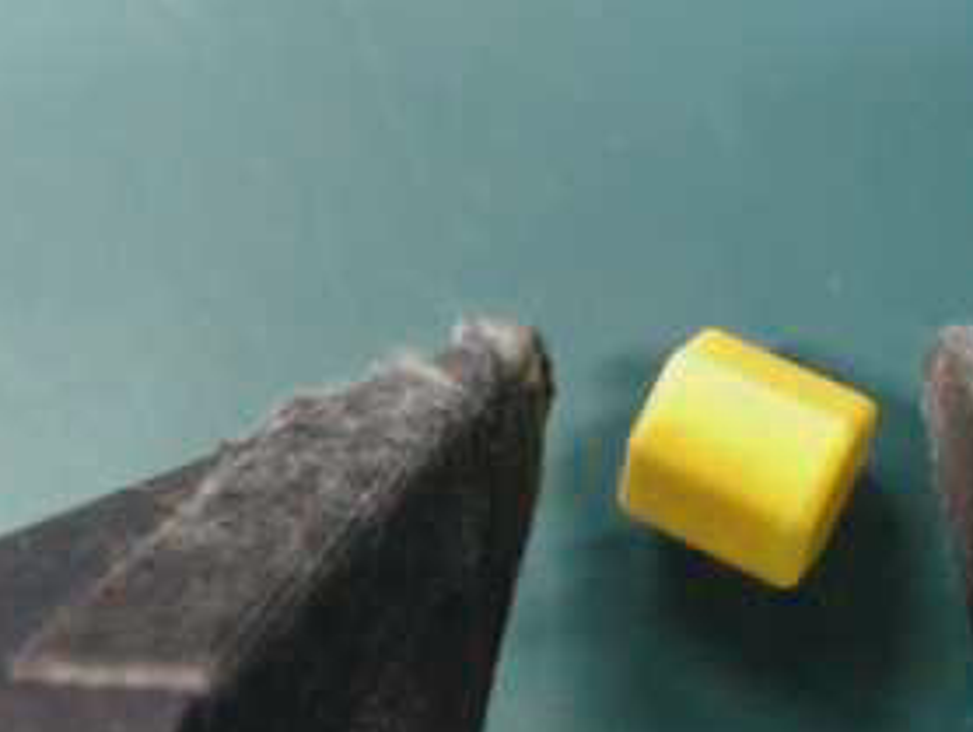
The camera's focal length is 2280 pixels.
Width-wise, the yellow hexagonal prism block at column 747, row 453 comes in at 17mm.
